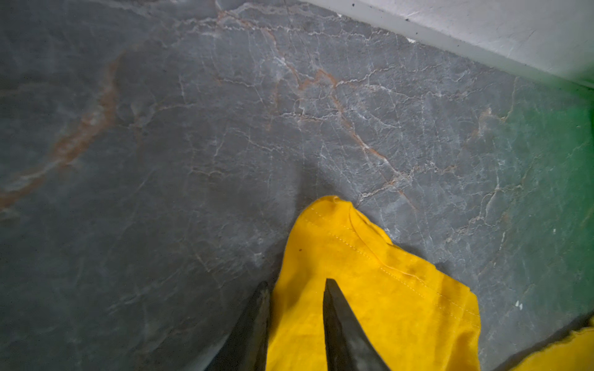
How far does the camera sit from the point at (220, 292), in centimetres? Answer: ~8.6 centimetres
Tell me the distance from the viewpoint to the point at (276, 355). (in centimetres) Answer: ~9.2 centimetres
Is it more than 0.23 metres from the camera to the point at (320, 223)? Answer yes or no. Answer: no
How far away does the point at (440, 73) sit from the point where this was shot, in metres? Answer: ~0.161 metres
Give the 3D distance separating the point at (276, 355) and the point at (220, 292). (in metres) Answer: ~0.038 metres
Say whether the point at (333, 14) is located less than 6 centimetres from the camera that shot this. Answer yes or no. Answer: no
